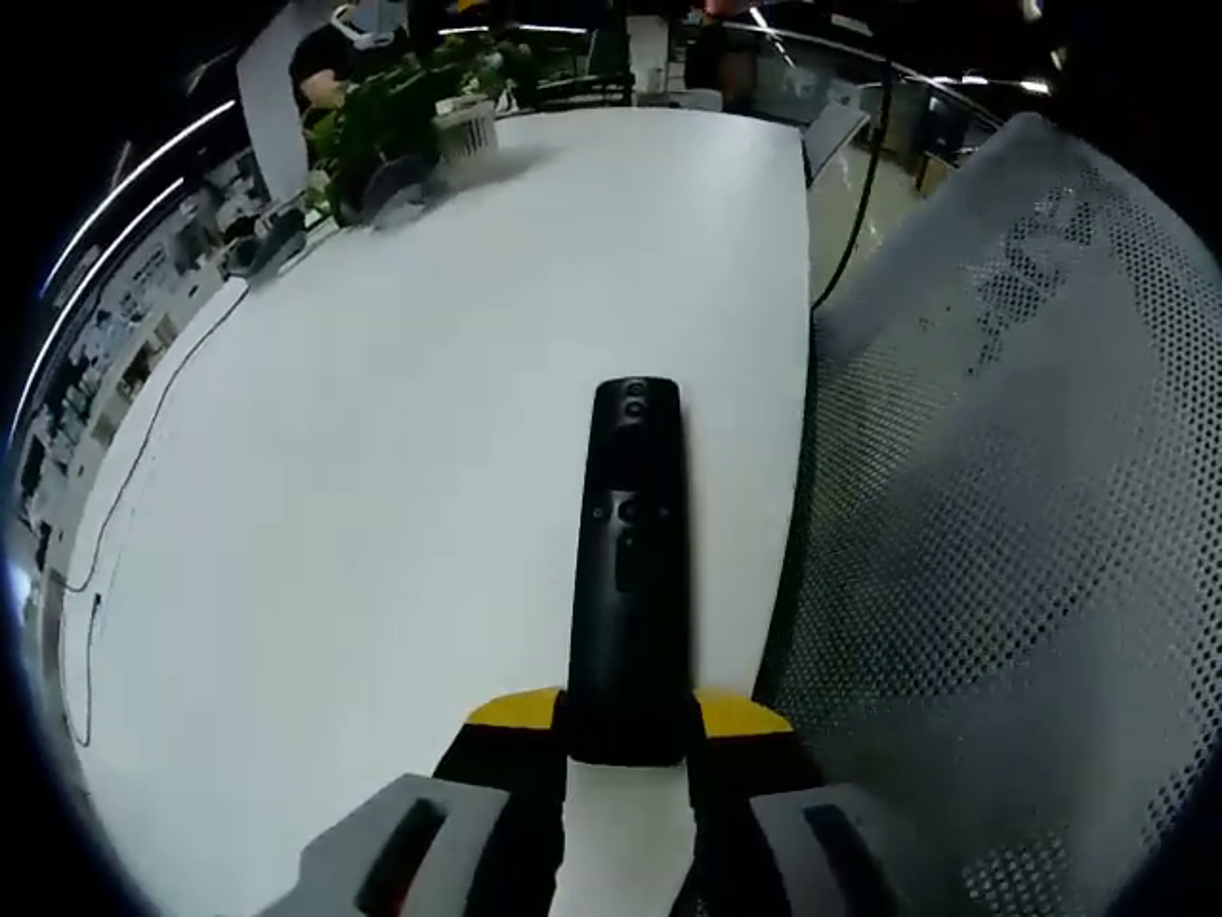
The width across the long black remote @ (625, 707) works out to 3.5 cm.
